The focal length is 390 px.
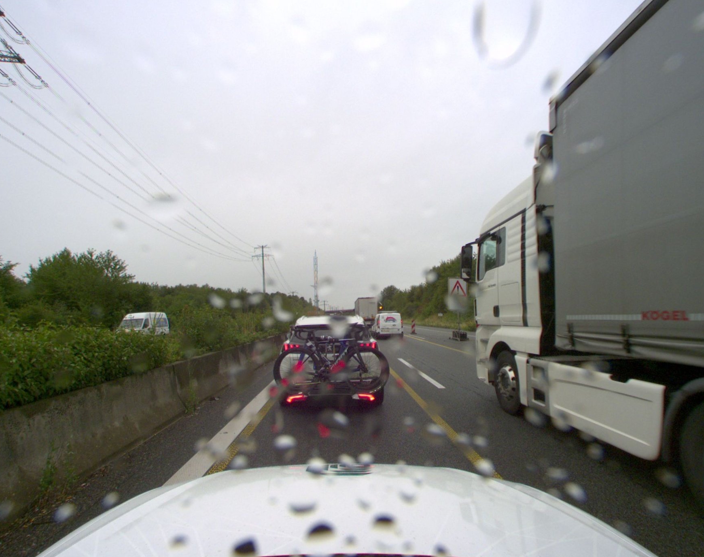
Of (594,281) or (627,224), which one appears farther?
(594,281)

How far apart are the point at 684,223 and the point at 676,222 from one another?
8cm

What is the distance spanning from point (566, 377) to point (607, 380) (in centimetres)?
68

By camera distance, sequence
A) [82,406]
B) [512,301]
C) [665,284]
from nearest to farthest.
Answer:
[665,284] → [82,406] → [512,301]

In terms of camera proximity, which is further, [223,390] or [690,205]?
[223,390]

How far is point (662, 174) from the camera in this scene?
3.24m

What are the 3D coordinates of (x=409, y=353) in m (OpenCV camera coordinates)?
(2.26, 3.05, 15.84)

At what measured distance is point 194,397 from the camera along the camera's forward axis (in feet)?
20.8

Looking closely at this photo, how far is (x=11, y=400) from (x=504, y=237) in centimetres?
651

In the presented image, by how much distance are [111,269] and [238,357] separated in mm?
37050

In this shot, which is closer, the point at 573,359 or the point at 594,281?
the point at 594,281

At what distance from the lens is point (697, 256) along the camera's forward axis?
291 cm

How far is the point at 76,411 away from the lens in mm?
3753

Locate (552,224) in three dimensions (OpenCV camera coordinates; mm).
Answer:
(2580, -667, 5318)

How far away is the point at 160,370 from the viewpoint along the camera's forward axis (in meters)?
5.66

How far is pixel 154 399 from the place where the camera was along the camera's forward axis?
5322 mm

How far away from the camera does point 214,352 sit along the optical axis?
27.7 feet

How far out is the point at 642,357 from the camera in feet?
11.1

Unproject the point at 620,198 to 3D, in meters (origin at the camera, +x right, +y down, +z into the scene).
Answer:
(2.37, -0.69, 3.70)

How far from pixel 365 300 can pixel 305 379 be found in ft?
150

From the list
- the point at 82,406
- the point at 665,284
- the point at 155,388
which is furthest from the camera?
the point at 155,388

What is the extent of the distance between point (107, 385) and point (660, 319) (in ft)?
17.9

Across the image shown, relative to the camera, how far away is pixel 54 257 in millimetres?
41195
